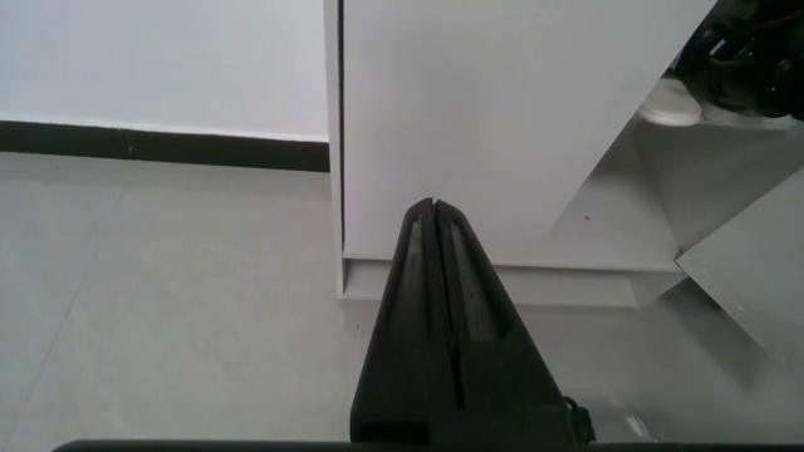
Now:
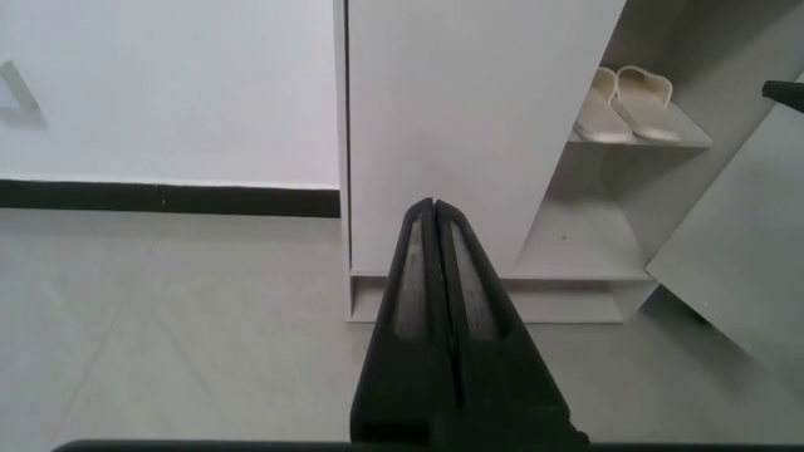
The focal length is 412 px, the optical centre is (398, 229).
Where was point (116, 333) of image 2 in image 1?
[82, 303]
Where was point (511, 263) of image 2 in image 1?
[526, 249]
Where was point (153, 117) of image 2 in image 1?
[105, 48]
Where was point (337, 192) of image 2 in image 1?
[328, 150]
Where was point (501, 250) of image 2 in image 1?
[518, 239]
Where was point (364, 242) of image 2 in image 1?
[359, 226]
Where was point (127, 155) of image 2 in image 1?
[80, 92]
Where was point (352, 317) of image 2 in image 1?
[344, 294]
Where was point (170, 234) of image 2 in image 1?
[140, 186]
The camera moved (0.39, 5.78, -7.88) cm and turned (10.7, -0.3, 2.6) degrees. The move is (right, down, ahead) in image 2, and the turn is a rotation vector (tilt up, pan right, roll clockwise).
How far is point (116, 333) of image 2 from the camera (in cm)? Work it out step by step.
Same point in image 1: (82, 303)
Lens distortion: small
Without the rotation = (82, 303) rotated by (-10.7, 0.3, -2.6) degrees = (73, 401)
Disparity in y = 401 - 333 = 68 px
Pixels from centre = 401 - 229 = 172 px
Depth = (focal length × move down - pixels from centre × move ahead) / disparity = (412 × 5.78 - 172 × (-7.88)) / 68 = (2381.36 - (-1355.36)) / 68 = 3736.72 / 68 = 55.0 cm
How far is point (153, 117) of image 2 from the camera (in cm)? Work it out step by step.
Same point in image 1: (105, 48)
Lens distortion: small
Without the rotation = (105, 48) rotated by (-10.7, 0.3, -2.6) degrees = (119, 146)
Disparity in x = 119 - 153 = -34 px
Pixels from centre = 119 - 398 = -279 px
Depth = (focal length × move right - pixels from centre × move ahead) / disparity = (412 × 0.39 - (-279) × (-7.88)) / (-34) = (160.68 - 2198.52) / (-34) = -2037.84 / (-34) = 59.9 cm
